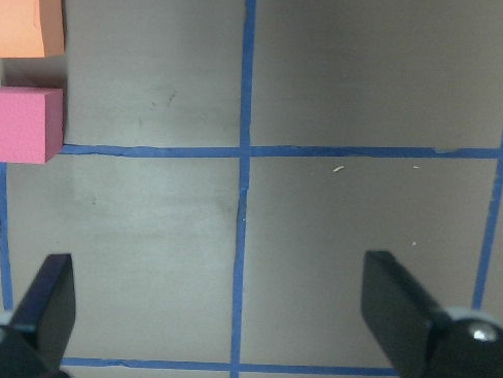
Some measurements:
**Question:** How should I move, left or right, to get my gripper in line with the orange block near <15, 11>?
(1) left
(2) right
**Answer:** (1)

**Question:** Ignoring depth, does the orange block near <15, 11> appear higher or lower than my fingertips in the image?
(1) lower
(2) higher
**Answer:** (2)

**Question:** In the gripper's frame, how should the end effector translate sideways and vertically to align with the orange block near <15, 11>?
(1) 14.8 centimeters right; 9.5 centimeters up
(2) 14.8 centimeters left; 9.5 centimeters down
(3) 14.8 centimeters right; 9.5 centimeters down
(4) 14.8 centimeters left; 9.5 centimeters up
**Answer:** (4)

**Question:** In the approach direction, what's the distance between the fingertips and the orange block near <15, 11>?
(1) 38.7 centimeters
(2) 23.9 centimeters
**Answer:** (2)

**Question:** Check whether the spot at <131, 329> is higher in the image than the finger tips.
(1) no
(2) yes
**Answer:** (1)

